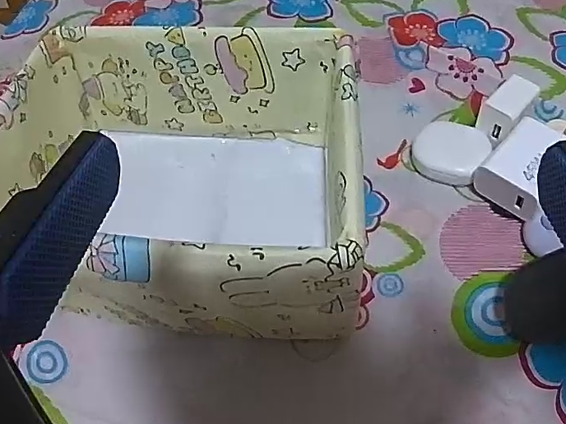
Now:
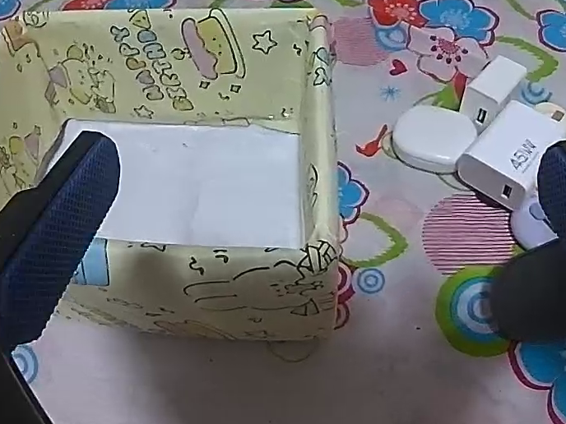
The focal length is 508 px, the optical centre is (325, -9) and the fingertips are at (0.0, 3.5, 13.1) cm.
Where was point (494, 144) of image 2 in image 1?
[508, 157]
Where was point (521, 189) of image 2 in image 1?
[533, 200]
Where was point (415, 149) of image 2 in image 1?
[433, 162]
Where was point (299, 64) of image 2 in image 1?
[325, 81]
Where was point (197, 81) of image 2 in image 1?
[227, 95]
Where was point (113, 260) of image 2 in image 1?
[154, 258]
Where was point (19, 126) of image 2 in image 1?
[54, 135]
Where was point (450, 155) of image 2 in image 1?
[466, 168]
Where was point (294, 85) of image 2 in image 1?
[320, 101]
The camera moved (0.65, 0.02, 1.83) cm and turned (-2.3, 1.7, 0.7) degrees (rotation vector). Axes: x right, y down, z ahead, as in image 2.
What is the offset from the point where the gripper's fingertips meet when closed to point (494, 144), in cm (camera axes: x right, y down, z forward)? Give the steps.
In image 1: (508, 157)
Lens distortion: too large to triangulate
Depth by eye ≈ 27.3 cm
Right of the camera ≈ 9.8 cm
Down from the camera ≈ 8.8 cm
Offset = (right, down, depth) − fingertips = (9.8, 8.8, 27.3) − (0.0, 3.5, 13.1) = (9.8, 5.3, 14.2) cm
Between the fingers? no
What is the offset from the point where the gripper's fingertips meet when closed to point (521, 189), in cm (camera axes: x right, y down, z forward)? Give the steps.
In image 1: (533, 200)
Lens distortion: too large to triangulate
Depth by eye ≈ 24.8 cm
Right of the camera ≈ 10.8 cm
Down from the camera ≈ 10.8 cm
Offset = (right, down, depth) − fingertips = (10.8, 10.8, 24.8) − (0.0, 3.5, 13.1) = (10.8, 7.3, 11.7) cm
Between the fingers? no
